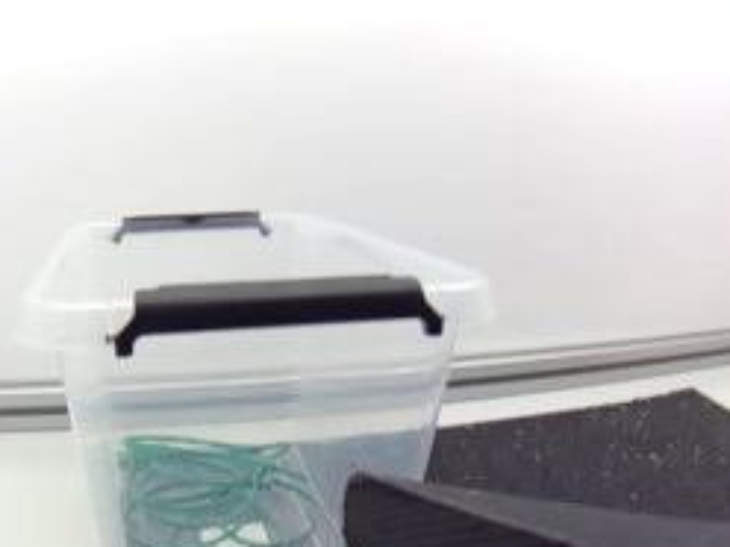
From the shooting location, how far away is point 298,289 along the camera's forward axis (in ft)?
0.775

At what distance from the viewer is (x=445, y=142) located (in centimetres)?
67.2

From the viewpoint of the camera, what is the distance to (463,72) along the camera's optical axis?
0.667 m

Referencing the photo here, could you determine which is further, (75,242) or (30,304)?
(75,242)

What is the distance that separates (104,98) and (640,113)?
612mm

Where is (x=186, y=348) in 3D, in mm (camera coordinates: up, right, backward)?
(-26, -62, -225)

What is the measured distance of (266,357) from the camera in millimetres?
238

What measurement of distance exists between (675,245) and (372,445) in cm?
68.1

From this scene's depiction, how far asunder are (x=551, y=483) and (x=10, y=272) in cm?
49.7

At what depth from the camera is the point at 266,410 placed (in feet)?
0.818

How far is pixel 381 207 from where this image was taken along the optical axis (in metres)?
0.658

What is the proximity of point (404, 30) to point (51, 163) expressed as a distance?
0.365 m

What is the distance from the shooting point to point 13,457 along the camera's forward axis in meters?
0.471

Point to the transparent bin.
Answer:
(395, 392)

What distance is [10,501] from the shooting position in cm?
40.2

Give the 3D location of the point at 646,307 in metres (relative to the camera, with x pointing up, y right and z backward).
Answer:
(-0.036, 0.368, -0.806)

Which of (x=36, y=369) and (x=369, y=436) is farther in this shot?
(x=36, y=369)

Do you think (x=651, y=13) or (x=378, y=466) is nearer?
(x=378, y=466)
